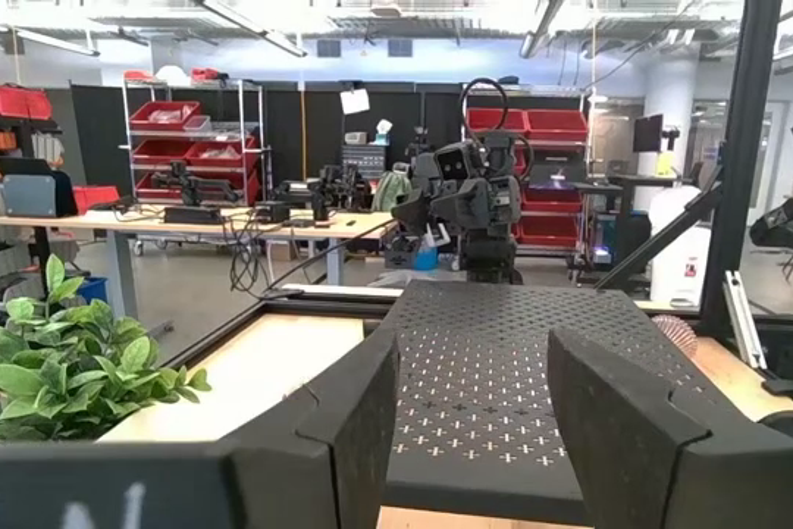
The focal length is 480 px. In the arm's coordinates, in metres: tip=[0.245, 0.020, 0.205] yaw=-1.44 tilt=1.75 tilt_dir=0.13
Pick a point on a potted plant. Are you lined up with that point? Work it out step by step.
Potted plant: pixel (62, 375)
Going straight down, the gripper lands: below the image
Error right in the image ≈ -0.235 m
Error up in the image ≈ 0.170 m
Image right, in the arm's axes = (cos(yaw), sin(yaw)) = (cos(-1.44), sin(-1.44)) = (0.130, -0.991)
Image up, in the arm's axes = (-sin(yaw), cos(yaw)) = (0.991, 0.130)
Move = error right * image right + error up * image up = -0.235 * (0.130, -0.991) + 0.170 * (0.991, 0.130) = (0.138, 0.255) m
Target = tip + move = (0.245, 0.020) + (0.138, 0.255) = (0.383, 0.275) m
Distance to move = sqrt(0.138^2 + 0.255^2) = 0.290 m
Lined up (within 0.02 m)? 0.290 >= 0.02, so no
